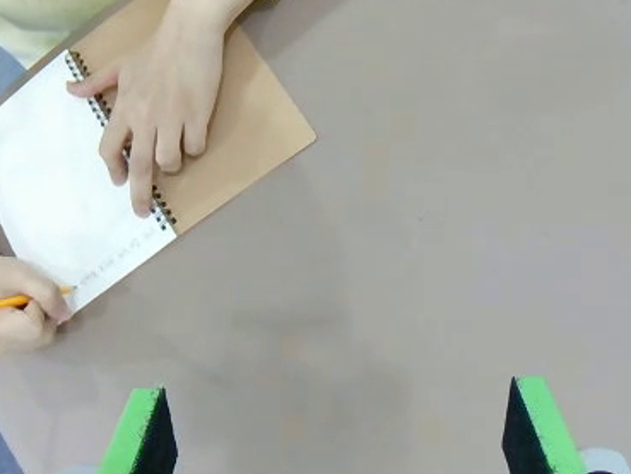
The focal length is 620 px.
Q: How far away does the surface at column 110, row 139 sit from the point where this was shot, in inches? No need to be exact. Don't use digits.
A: eighteen inches
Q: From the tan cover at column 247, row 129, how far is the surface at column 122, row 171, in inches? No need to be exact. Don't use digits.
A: four inches
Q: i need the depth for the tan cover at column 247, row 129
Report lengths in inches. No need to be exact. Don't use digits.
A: nineteen inches
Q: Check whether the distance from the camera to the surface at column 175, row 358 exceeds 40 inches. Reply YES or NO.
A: NO
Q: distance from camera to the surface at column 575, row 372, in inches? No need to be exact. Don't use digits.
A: eighteen inches
